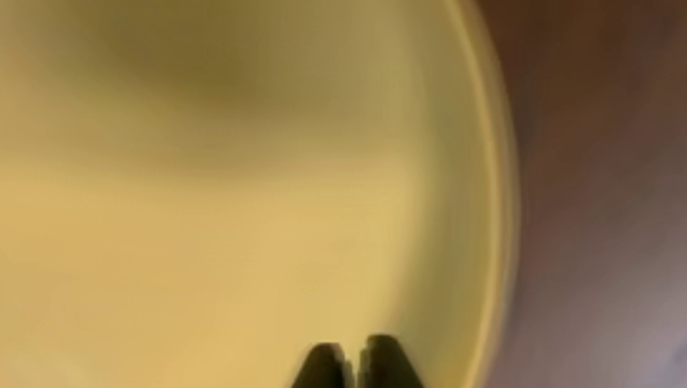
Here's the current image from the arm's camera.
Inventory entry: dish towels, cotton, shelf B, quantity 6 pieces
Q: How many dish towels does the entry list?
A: 6 pieces
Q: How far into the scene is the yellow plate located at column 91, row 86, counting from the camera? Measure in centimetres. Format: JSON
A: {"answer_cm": 19.0}
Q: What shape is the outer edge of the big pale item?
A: Its outer edge is curved, like part of a circle or an oval.
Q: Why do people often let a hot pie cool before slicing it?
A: Cooling lets the filling set so the slices hold together.
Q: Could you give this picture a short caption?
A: Blurry close-up above a brown surface
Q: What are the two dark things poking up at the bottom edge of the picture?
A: Probably the gripper's fingertips
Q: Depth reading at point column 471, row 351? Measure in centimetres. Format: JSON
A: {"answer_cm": 19.3}
